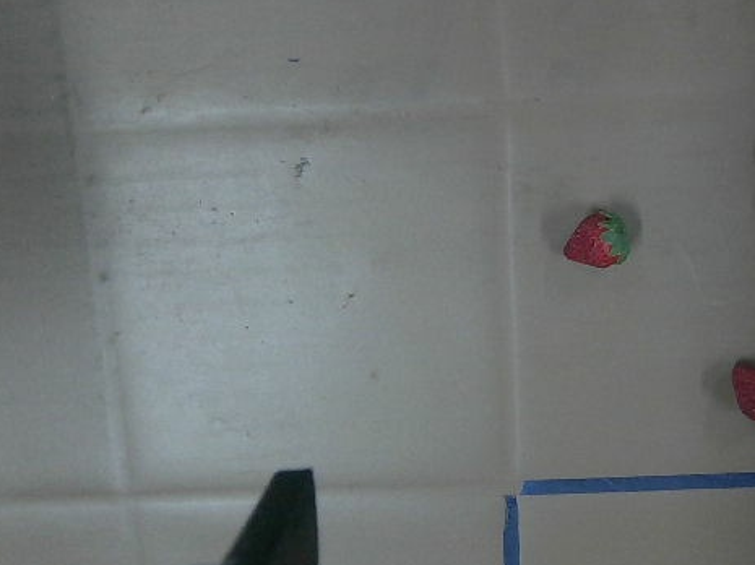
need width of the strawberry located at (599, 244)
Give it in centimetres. 3.1 cm
